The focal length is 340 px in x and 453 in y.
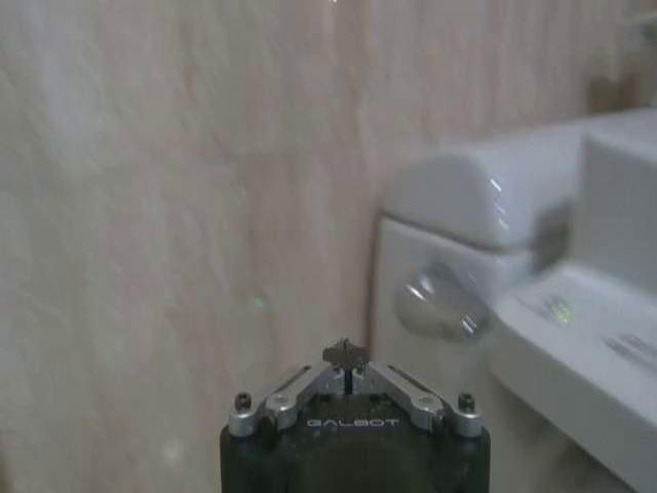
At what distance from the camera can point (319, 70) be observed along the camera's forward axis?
34.5cm

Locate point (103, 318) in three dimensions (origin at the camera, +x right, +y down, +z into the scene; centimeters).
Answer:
(-17.6, 3.9, 25.7)

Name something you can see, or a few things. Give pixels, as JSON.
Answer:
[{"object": "silver round flush knob", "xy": [438, 302]}]

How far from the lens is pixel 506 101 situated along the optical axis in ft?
1.75

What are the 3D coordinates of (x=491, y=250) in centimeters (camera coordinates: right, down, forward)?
(12.8, -0.1, 26.7)

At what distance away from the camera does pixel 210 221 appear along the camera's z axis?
29.5 cm

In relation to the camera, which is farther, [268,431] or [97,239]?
[97,239]

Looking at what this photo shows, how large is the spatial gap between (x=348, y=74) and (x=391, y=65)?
6.7 centimetres

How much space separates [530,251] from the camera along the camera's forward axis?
0.900ft

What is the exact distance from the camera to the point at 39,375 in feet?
0.79

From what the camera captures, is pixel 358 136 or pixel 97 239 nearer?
pixel 97 239

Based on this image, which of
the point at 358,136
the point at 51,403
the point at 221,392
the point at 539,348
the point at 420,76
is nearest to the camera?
the point at 539,348

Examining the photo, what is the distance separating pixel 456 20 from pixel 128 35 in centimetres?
39.7

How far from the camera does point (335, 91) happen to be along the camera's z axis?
1.170 ft

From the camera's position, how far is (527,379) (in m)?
0.19

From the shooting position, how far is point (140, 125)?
0.862 feet

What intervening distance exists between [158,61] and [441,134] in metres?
0.35

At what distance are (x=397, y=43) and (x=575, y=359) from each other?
1.083 feet
